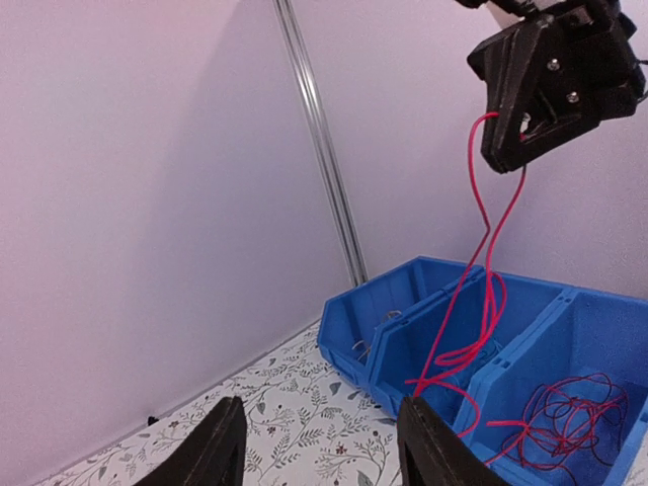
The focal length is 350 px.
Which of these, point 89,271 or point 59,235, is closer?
point 59,235

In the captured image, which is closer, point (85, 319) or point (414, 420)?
point (414, 420)

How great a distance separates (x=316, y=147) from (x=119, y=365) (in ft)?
2.015

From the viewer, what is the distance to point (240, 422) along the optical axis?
91mm

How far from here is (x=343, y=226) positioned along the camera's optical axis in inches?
32.41

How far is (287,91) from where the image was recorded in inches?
28.92

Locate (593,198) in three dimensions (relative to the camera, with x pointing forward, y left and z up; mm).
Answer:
(422, -426, 62)

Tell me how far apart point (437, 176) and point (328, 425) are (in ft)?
1.547

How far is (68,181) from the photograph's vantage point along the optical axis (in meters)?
0.443

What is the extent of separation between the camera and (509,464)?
219 millimetres

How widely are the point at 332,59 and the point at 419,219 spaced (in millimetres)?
399

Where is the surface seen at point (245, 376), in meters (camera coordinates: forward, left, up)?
(0.583, 0.137, -0.250)

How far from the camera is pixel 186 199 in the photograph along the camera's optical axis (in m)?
0.583

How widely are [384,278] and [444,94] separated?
1.127ft

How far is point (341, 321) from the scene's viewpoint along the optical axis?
53.8 cm

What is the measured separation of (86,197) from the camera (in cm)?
46.4
